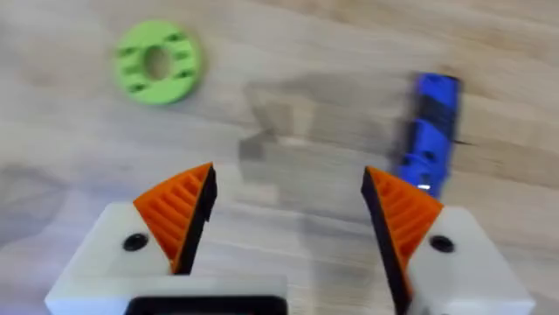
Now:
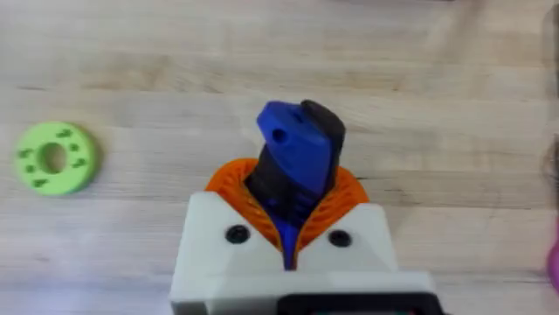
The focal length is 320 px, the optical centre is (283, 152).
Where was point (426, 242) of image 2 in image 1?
[509, 215]
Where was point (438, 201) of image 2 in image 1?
[533, 179]
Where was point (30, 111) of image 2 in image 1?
[130, 3]
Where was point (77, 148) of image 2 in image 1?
[184, 57]
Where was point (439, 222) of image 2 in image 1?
[527, 199]
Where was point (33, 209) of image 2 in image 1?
[129, 114]
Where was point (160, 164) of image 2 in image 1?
[265, 90]
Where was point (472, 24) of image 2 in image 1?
out of view
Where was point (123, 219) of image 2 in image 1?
[220, 140]
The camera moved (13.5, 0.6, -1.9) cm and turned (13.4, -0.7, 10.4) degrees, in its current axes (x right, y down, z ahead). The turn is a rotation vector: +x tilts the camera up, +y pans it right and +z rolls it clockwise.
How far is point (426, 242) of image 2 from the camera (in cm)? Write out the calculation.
Same point in image 1: (509, 215)
Lens distortion: small
Without the rotation = (509, 215) rotated by (-13.4, 0.7, -10.4) degrees = (544, 252)
Parallax in x = 544 − 426 = 118 px
Pixels from centre = 544 − 283 = 261 px
Depth = (focal length × move right − pixels from centre × move ahead) ÷ parallax = (320 × 13.5 − 261 × (-1.9)) ÷ 118 = (4320 − (-495.9)) ÷ 118 = 4815.9 ÷ 118 = 40.8 cm
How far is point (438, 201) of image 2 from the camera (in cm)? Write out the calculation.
Same point in image 1: (533, 179)
Lens distortion: small
Without the rotation = (533, 179) rotated by (-13.4, 0.7, -10.4) degrees = (555, 208)
Parallax in x = 555 − 438 = 117 px
Pixels from centre = 555 − 283 = 272 px
Depth = (focal length × move right − pixels from centre × move ahead) ÷ parallax = (320 × 13.5 − 272 × (-1.9)) ÷ 117 = (4320 − (-516.8)) ÷ 117 = 4836.8 ÷ 117 = 41.3 cm
